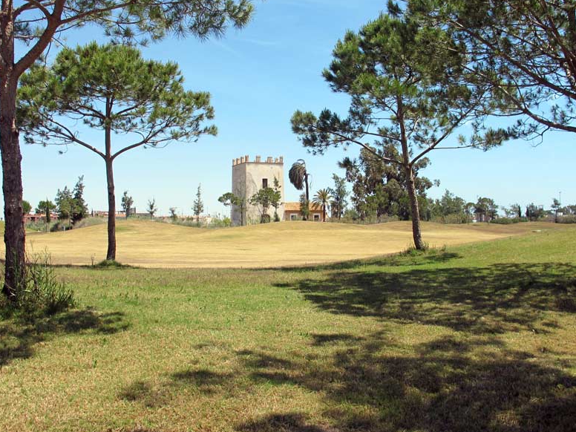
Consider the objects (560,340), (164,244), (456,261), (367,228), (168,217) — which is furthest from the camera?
(168,217)

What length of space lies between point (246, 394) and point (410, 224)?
45.8 meters

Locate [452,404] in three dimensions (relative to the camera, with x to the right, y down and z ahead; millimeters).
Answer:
(1328, 1523, 4267)

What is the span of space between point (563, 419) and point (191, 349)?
12.4ft

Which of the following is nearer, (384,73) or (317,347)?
(317,347)

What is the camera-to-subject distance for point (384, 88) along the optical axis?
53.2 feet

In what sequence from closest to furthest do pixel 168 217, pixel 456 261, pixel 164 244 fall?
1. pixel 456 261
2. pixel 164 244
3. pixel 168 217

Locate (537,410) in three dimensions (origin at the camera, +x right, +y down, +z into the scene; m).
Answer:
(1.90, 1.48, 4.05)

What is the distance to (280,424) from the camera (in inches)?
151

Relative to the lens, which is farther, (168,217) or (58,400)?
(168,217)

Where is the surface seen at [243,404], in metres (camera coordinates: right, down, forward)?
(-0.36, 1.53, 4.21)

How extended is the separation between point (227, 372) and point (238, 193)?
72.2 meters

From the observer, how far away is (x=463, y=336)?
6.90 m

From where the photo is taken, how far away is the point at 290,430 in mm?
3751

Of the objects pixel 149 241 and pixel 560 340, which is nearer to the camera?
pixel 560 340

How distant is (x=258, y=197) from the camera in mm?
70134

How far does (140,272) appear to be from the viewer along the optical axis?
50.4 ft

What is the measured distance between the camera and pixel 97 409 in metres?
4.08

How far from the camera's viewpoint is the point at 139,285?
11.5 metres

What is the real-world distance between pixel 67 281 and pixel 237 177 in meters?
67.1

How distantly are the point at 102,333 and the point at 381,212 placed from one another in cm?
7106

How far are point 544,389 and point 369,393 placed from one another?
1.48 metres

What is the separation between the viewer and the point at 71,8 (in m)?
7.99
